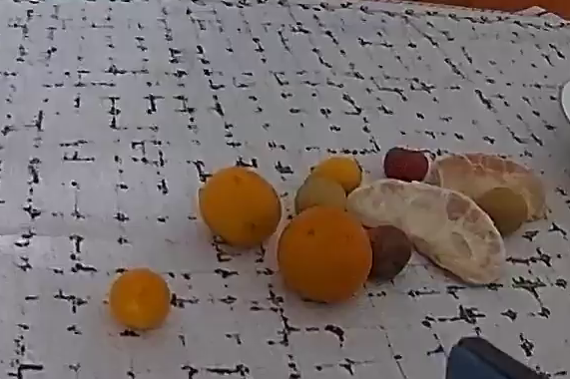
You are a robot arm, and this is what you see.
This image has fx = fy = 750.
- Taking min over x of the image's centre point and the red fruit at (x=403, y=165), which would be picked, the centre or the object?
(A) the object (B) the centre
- (B) the centre
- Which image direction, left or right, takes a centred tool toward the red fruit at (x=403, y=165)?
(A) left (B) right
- (B) right
